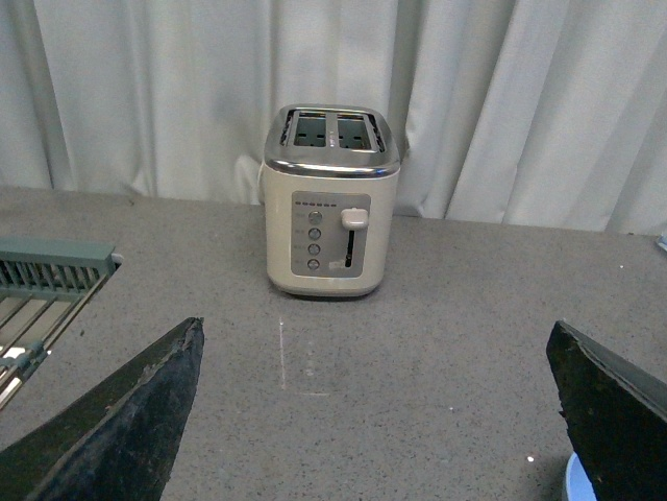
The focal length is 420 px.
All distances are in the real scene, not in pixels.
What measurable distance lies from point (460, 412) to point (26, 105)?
787 mm

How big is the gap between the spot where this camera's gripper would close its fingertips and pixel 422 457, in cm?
30.5

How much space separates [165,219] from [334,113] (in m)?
0.32

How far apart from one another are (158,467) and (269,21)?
0.62 metres

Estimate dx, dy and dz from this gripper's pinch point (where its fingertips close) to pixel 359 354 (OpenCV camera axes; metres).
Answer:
(0.018, 0.087, 0.350)

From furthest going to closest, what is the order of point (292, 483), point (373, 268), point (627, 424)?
point (373, 268) > point (292, 483) > point (627, 424)

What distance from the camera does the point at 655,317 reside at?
542mm

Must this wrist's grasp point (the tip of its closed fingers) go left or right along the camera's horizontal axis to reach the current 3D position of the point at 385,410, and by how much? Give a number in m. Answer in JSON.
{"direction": "right", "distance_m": 0.039}

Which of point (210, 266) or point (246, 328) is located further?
point (210, 266)

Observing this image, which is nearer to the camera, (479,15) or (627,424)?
(627,424)

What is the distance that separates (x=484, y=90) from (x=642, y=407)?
620mm

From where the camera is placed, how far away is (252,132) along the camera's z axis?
0.67m

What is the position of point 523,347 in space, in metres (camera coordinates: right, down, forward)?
(0.220, 0.104, 0.478)

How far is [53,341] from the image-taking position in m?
0.49

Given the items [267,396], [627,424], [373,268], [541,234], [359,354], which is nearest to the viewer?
[627,424]

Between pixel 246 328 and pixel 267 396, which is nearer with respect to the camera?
pixel 267 396

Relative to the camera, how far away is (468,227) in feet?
2.34

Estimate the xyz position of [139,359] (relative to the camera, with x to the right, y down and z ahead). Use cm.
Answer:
(-3.7, 2.0, 8.0)

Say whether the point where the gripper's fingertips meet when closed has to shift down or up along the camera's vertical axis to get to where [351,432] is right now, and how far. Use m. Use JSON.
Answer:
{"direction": "down", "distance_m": 0.139}

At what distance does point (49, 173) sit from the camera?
74.6 cm

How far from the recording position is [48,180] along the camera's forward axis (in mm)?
747

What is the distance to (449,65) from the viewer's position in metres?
0.57

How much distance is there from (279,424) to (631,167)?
2.230ft

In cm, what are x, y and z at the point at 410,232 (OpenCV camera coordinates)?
(12.7, -4.0, 68.8)

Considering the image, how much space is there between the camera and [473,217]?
28.24 inches

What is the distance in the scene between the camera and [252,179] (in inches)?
28.06

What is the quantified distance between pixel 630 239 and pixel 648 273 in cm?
10.9
